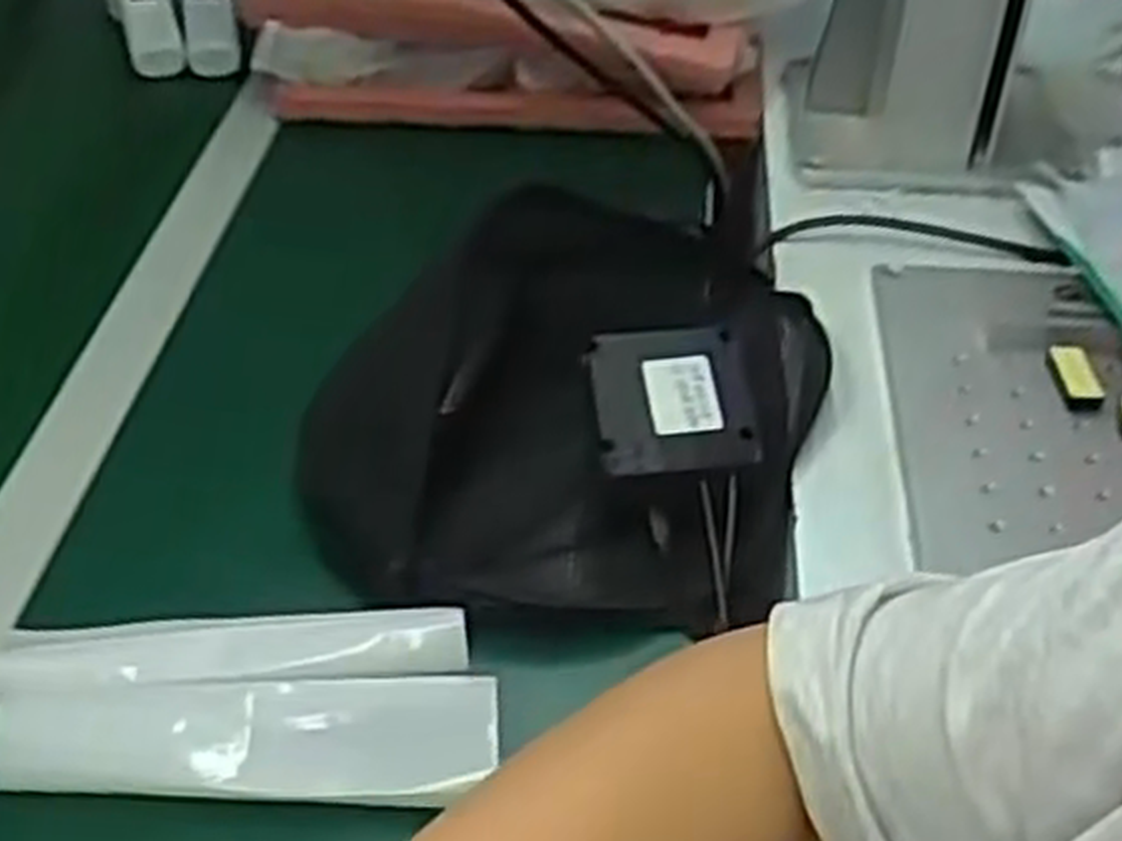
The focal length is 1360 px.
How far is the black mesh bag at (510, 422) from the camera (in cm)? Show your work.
Endpoints: (309, 408), (820, 408)
True size ≈ 26.2 cm
Size in the image = 820 - 309 = 511 px
Depth = focal length * true size / size in the image = 1360 * 26.2 / 511 = 69.7 cm
